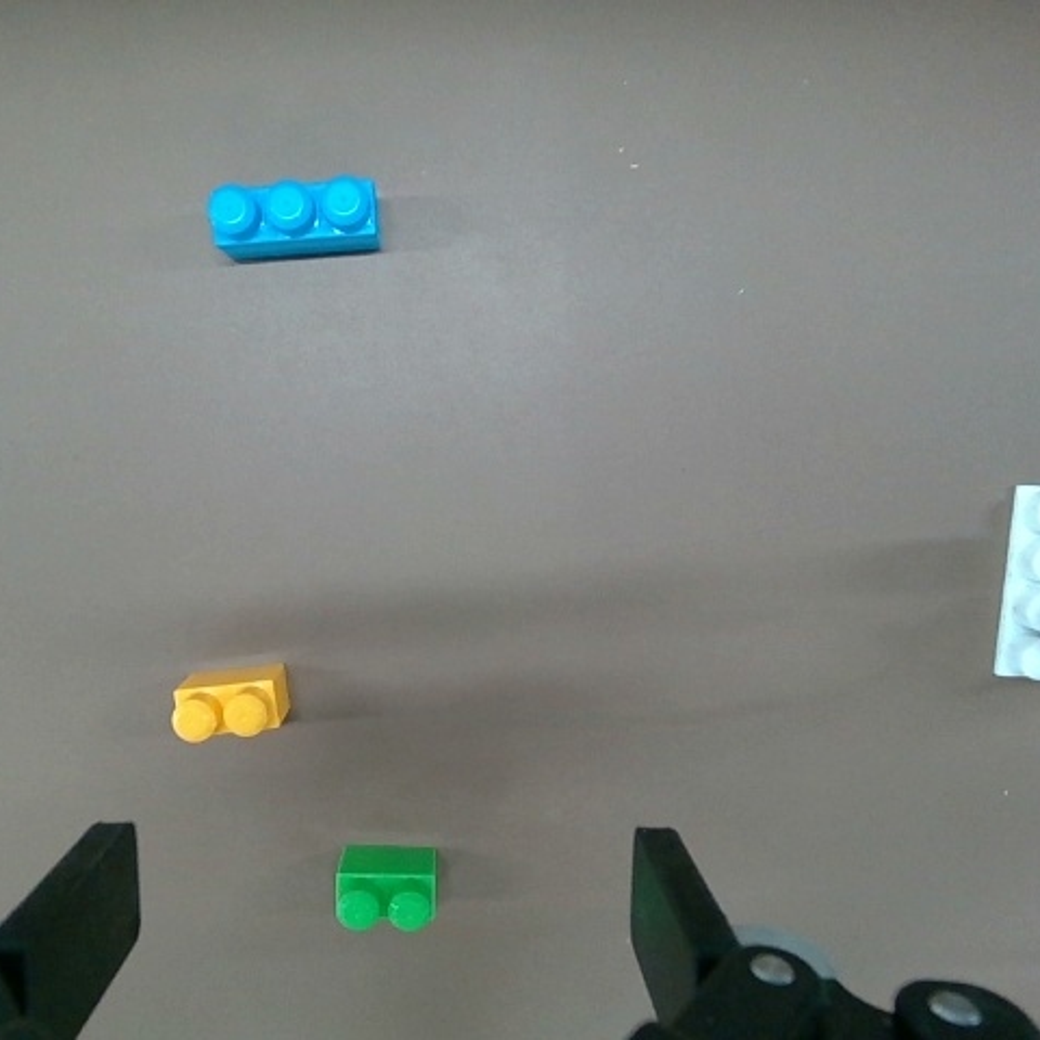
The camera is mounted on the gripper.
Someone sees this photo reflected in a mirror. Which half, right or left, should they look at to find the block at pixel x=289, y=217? right
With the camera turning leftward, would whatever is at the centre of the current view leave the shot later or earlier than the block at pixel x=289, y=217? earlier
